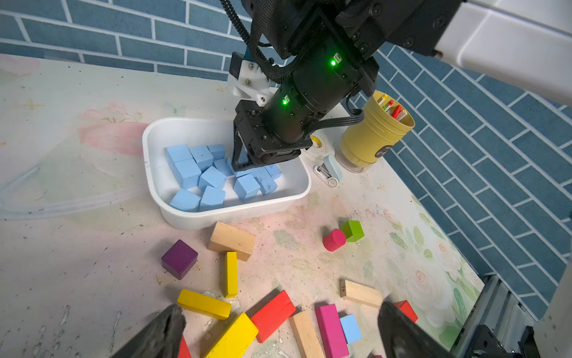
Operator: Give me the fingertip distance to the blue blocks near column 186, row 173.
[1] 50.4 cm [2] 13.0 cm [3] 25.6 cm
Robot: [3]
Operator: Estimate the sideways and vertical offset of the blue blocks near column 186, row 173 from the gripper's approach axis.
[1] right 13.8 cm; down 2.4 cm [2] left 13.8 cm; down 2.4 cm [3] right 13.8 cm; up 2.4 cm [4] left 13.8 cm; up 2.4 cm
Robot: [2]
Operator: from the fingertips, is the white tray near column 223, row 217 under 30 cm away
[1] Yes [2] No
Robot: [1]
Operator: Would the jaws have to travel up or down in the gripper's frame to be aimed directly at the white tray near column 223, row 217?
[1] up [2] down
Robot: [2]
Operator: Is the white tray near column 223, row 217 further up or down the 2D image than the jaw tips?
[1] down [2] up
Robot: [2]
